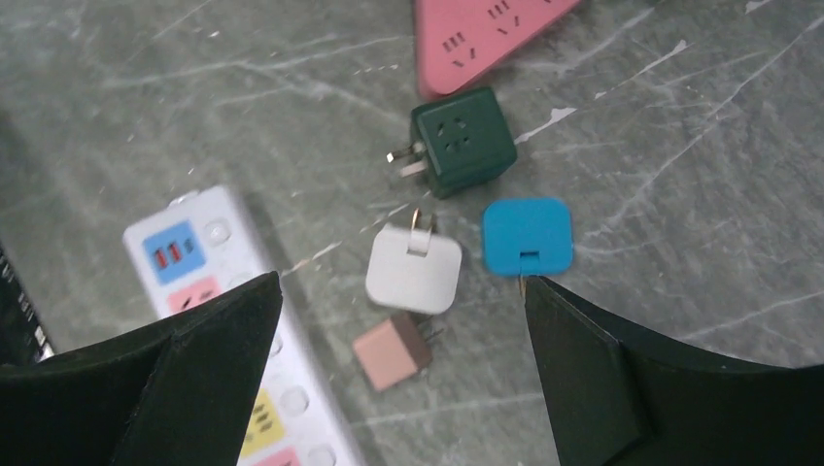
Operator: If a hook dragged the white power strip horizontally until it lined up with the picture's centre, would it move left or right? Return JSON.
Robot: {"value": "right"}
Operator: If I drag the white power strip straight toward the green plug, which way does it move in the image, left or right? Return JSON.
Robot: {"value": "right"}
Operator: If pixels are streamed from the bottom row upward, does the white power strip arrive before the green plug? Return JSON.
Robot: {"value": "yes"}
